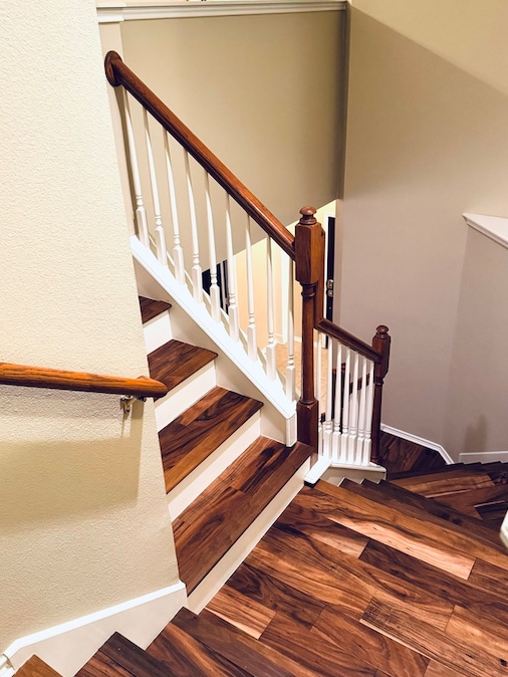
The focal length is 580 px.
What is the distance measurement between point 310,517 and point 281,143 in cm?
234

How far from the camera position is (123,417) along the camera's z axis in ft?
4.93

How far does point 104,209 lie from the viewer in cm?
128

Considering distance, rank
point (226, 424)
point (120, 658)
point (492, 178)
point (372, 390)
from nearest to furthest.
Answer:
point (120, 658)
point (226, 424)
point (372, 390)
point (492, 178)

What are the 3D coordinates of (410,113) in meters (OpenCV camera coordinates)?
(1.05, -1.51, 3.81)

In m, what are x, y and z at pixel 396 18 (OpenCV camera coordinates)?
(0.91, -2.05, 3.61)

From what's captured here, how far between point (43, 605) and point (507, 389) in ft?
10.2

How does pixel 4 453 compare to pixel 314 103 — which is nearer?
pixel 4 453

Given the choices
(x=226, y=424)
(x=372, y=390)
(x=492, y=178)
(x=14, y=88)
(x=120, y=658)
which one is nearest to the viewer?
(x=14, y=88)

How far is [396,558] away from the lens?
2231 millimetres

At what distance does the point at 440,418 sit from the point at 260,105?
2680 millimetres

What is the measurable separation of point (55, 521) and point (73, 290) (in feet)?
1.89

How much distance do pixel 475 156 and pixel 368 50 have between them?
3.30ft

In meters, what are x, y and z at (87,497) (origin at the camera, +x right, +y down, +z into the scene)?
(-0.42, 0.40, 1.50)

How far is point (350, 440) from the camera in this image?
9.77ft

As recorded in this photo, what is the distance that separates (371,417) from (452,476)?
85 cm

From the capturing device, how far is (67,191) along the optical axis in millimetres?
1195

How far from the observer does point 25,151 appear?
110 centimetres

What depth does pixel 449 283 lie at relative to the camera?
4094 mm

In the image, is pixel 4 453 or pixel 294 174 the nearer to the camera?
pixel 4 453

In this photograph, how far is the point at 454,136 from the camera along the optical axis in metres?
3.71

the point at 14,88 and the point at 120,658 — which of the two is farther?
the point at 120,658

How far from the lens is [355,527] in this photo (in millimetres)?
2392
